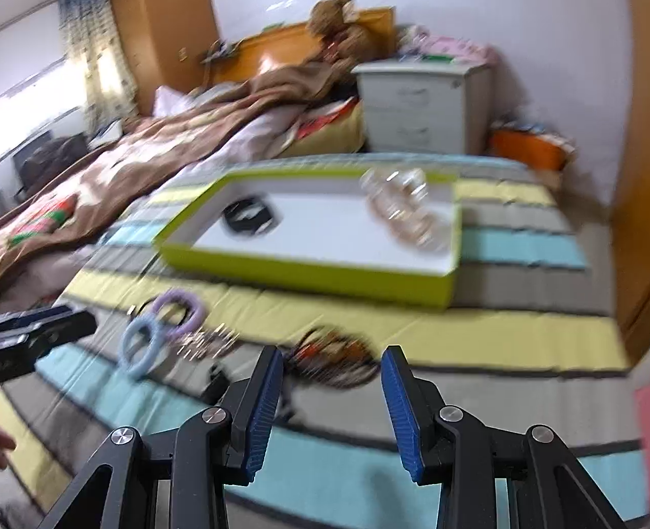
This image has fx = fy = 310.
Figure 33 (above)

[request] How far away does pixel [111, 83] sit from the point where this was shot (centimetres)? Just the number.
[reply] 189.8
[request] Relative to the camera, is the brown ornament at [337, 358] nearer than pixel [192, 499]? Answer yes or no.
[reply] No
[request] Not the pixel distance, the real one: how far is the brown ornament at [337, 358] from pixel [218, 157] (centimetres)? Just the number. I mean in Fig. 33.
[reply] 68.9
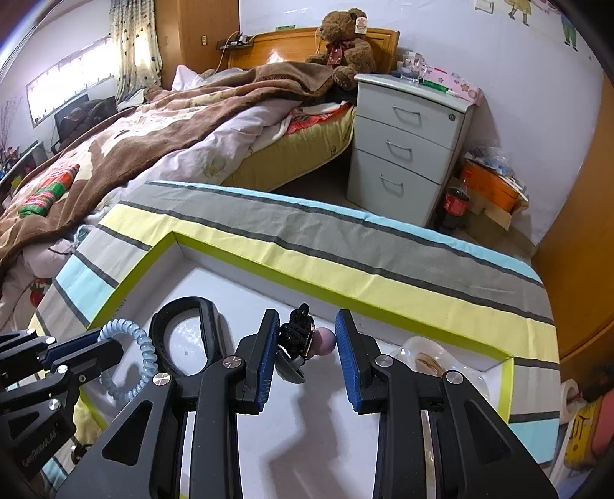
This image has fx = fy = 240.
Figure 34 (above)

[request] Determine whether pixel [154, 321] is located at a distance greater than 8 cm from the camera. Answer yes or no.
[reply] Yes
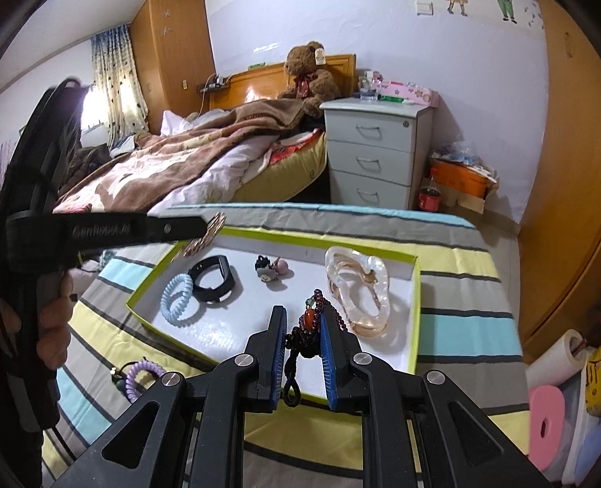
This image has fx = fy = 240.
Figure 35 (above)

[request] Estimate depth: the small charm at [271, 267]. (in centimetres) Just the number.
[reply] 24.9
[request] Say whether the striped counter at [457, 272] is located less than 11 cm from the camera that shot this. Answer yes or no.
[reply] No
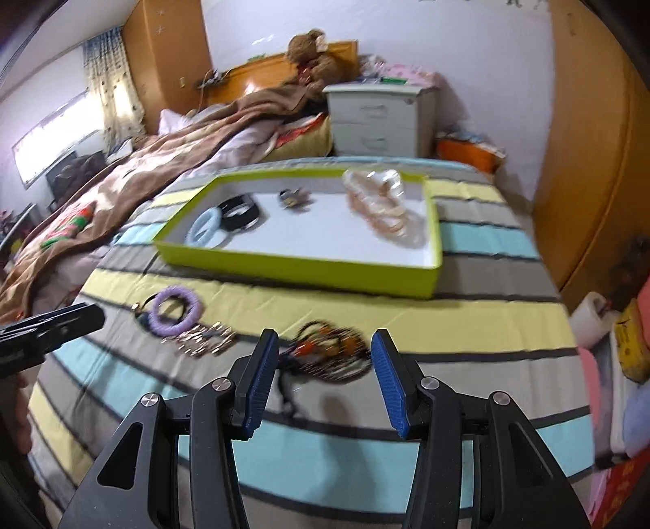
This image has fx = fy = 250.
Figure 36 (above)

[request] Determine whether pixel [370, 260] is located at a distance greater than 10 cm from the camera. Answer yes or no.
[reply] Yes
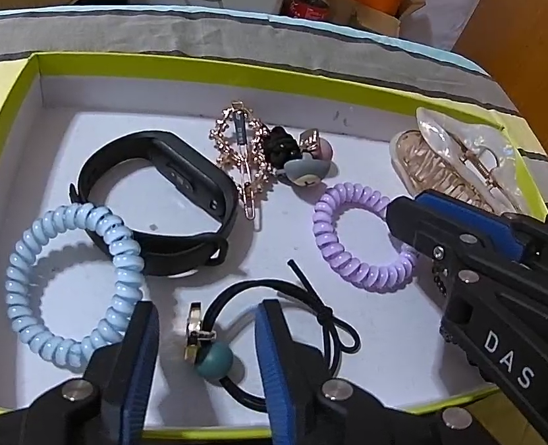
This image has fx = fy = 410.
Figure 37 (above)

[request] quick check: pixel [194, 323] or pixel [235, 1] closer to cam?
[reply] pixel [194, 323]
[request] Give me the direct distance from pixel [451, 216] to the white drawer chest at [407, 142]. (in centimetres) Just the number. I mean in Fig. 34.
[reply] 36.3
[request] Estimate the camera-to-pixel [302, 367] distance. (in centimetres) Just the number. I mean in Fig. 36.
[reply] 14.9
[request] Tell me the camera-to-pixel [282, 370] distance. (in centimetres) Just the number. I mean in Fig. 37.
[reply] 9.0
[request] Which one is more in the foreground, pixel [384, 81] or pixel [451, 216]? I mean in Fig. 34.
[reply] pixel [384, 81]
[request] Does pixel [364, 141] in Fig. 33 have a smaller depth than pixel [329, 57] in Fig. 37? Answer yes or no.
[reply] No
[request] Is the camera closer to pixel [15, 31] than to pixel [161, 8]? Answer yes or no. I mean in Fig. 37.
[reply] Yes
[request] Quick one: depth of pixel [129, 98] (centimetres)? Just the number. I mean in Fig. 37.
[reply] 18.0
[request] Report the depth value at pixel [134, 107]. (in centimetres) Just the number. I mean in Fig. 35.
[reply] 182.0
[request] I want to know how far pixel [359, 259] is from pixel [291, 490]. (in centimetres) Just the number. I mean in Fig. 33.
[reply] 18.4
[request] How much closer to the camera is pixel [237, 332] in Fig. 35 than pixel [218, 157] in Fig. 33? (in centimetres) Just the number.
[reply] 51.8
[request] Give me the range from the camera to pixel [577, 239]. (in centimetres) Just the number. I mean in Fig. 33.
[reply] 93.8
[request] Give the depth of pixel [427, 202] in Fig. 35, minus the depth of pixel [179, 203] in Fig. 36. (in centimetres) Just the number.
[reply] 57.6
